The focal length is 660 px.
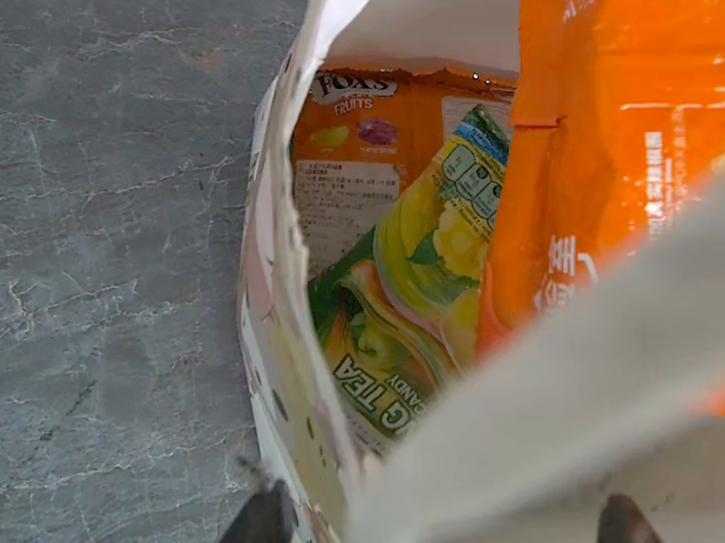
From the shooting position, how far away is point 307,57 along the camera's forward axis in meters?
0.128

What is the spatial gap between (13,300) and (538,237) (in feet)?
0.825

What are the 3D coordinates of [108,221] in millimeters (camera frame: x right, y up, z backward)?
(-118, 25, -327)

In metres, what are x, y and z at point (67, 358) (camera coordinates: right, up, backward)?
(-0.126, -0.032, -0.315)

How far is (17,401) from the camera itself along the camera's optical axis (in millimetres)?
309

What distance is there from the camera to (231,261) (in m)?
0.341

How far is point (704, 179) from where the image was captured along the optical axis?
0.400 ft

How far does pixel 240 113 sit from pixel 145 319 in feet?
0.352

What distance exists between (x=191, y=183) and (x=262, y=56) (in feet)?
0.256

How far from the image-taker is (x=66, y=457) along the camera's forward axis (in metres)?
0.311

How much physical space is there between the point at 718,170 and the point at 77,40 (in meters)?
0.314

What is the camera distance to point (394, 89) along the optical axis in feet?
0.964

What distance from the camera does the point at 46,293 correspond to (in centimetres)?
31.6

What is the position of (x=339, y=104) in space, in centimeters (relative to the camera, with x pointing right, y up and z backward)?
(-0.9, 7.2, -29.4)

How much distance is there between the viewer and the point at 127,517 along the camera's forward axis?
0.315 metres

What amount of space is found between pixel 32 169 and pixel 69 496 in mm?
134

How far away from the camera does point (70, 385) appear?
1.032ft
